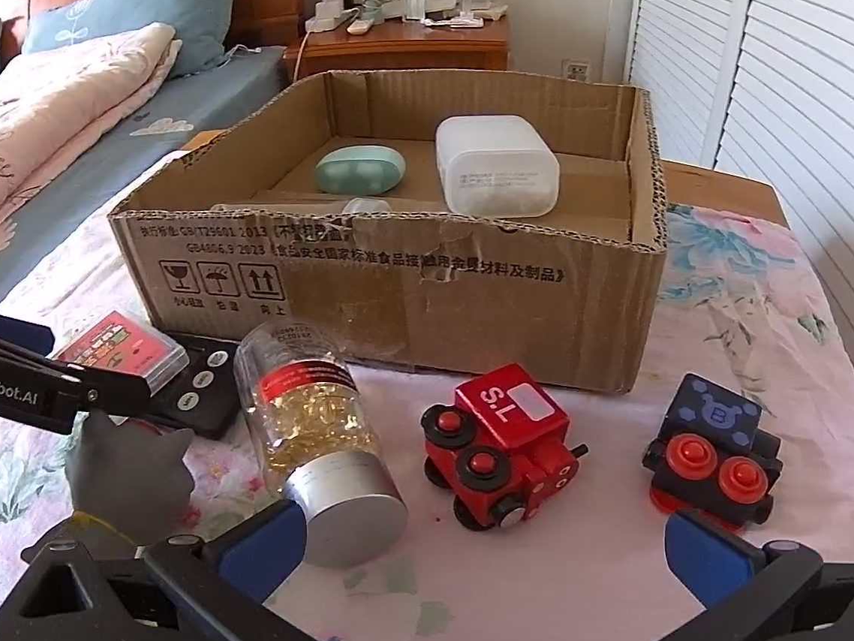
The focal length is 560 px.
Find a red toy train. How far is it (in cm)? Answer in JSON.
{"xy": [496, 448], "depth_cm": 19.0}
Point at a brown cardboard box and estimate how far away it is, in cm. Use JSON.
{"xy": [413, 285], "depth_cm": 21.5}
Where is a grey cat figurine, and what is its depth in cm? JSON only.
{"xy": [129, 475], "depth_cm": 16.6}
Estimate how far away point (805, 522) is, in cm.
19.3
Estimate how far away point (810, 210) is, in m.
0.490
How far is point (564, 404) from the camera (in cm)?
23.9
